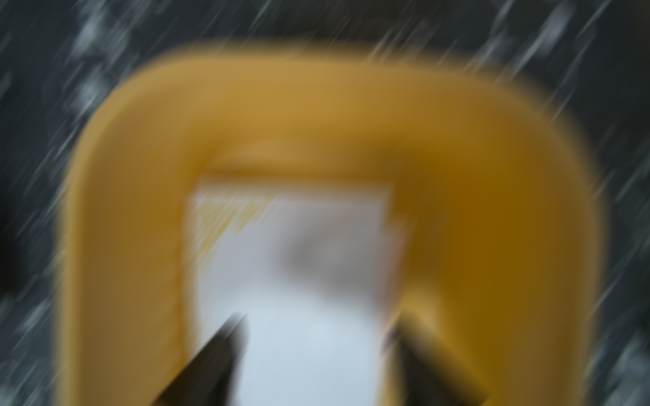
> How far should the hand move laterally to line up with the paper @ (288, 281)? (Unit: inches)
left by 0.6
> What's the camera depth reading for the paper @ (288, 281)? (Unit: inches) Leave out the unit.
4.5
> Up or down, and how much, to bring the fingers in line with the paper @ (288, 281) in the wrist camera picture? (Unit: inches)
up by 0.2
